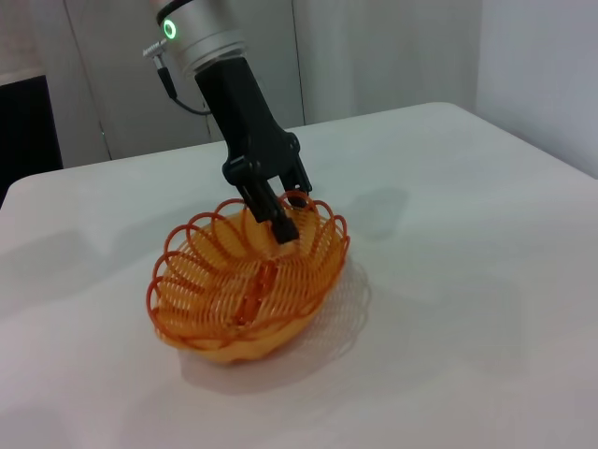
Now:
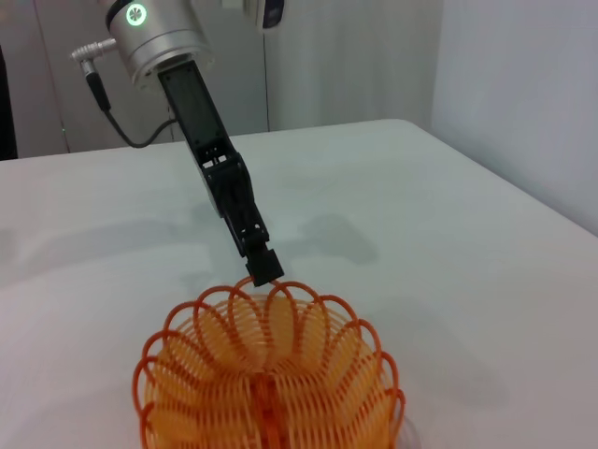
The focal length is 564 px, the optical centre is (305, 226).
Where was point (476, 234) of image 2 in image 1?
[534, 225]
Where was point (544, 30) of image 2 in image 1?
out of view
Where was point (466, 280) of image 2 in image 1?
[528, 276]
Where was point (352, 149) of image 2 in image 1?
[394, 140]
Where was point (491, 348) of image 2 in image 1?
[563, 352]
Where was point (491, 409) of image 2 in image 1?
[568, 421]
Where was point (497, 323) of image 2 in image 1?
[567, 323]
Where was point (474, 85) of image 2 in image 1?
[521, 64]
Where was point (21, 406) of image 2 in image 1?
[66, 431]
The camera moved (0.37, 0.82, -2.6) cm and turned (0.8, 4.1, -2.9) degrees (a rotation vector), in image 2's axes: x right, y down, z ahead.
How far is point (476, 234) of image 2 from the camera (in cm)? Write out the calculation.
In image 1: (534, 225)
Lens distortion: small
Corrected for the turn = (534, 225) rotated by (-0.8, -4.1, 2.9) degrees = (488, 243)
Parallax in x = 488 − 476 = 12 px
Pixels from centre = 488 − 305 = 183 px
Depth = (focal length × move right − pixels from centre × move ahead) / parallax = (564 × 0.37 − 183 × (-2.6)) / 12 = (208.68 − (-475.8)) / 12 = 684.48 / 12 = 57.0 cm
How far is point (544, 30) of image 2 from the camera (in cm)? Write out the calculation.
In image 1: out of view, so can't triangulate
Depth by eye ≈ 63.7 cm
